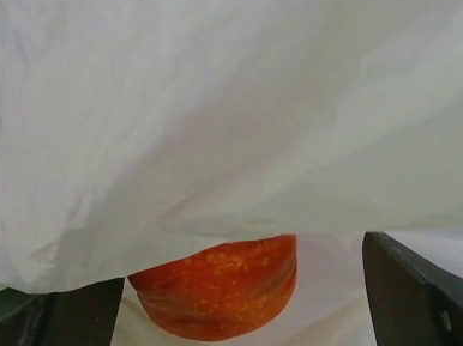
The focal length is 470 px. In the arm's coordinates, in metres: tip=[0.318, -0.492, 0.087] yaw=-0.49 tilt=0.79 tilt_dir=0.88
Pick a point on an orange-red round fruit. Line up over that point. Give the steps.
Orange-red round fruit: pixel (220, 284)
Spot straight below the gripper: (243, 243)
Offset right in the picture ~ -0.009 m
Offset up in the picture ~ -0.011 m
Picture right, in the arm's axes = (cos(yaw), sin(yaw)) = (cos(-0.49), sin(-0.49)) = (0.882, -0.471)
Picture up, in the arm's axes = (-sin(yaw), cos(yaw)) = (0.471, 0.882)
Move = offset right * picture right + offset up * picture up = -0.009 * (0.882, -0.471) + (-0.011) * (0.471, 0.882) = (-0.013, -0.005) m
Goal = tip + move = (0.318, -0.492) + (-0.013, -0.005) = (0.305, -0.497) m
Distance to move = sqrt((-0.013)**2 + (-0.005)**2) = 0.014 m
Lined up before the move (within 0.02 m)? 0.014 < 0.02, so yes
